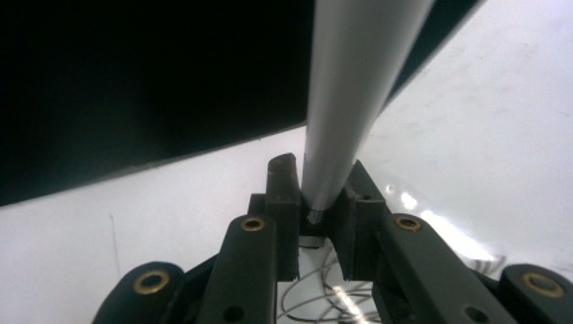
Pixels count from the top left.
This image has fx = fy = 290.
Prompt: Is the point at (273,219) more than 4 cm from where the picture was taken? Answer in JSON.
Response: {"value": true}

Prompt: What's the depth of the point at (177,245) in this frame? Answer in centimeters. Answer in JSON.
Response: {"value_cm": 24.5}

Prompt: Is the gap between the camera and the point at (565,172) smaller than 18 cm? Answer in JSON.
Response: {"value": false}

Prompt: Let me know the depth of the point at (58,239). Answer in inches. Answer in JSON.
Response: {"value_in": 9.6}

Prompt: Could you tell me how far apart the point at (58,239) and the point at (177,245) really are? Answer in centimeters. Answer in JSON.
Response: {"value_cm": 10.0}

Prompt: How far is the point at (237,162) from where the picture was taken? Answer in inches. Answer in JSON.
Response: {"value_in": 13.2}

